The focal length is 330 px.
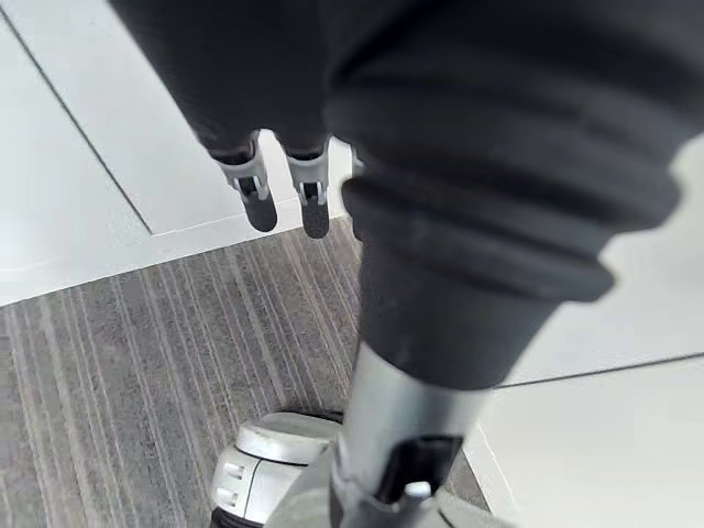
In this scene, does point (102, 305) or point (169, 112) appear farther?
point (102, 305)

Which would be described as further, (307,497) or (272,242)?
(272,242)

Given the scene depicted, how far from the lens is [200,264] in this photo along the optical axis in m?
0.656

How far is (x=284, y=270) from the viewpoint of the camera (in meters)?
0.686

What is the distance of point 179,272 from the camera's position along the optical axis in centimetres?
64.3

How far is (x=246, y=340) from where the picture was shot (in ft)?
2.052

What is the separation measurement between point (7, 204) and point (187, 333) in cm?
31.0

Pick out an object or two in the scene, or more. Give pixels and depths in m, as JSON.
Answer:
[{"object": "wood-grain floor", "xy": [133, 363], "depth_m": 0.577}]

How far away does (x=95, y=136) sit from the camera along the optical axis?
366 mm

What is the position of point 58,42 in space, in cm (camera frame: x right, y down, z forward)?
(-25.8, -19.6, 27.6)

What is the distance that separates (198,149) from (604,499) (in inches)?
24.28

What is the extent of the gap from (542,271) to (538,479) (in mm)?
507

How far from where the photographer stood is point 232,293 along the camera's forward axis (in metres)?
0.650

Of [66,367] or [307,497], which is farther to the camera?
[66,367]

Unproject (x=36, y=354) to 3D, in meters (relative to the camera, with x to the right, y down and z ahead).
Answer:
(-0.550, 0.139, 0.554)

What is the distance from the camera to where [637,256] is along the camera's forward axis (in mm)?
217

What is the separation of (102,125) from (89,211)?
157 millimetres

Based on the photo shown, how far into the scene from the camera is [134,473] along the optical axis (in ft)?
1.726
